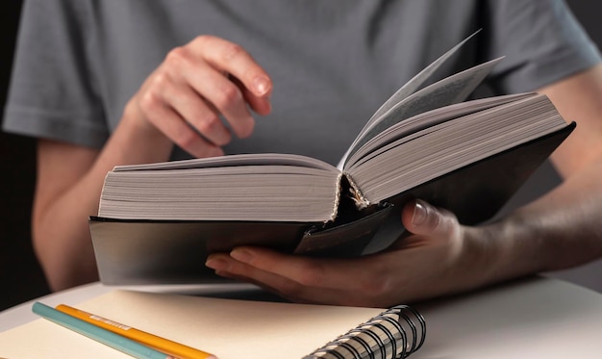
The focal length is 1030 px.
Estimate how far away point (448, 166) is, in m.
0.60
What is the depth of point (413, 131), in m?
0.60
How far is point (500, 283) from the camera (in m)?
0.74
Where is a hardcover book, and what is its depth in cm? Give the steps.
Location: (321, 192)
Opposite edges: (94, 245), (571, 122)
Size in pixels = √((571 - 94)² + (245 - 122)²) = 493 px
True size ≈ 29.0 cm
Depth = focal length × true size / size in pixels = 1030 × 29.0 / 493 = 60.6 cm
